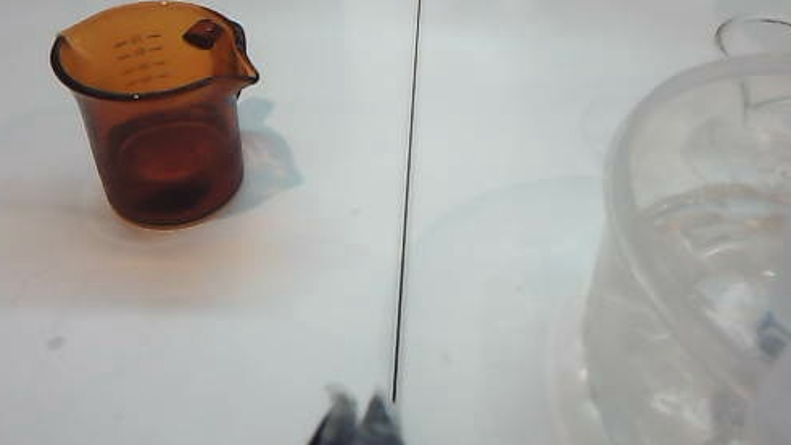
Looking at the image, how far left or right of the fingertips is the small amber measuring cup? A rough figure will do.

4 in left

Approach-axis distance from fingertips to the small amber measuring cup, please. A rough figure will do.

7 in

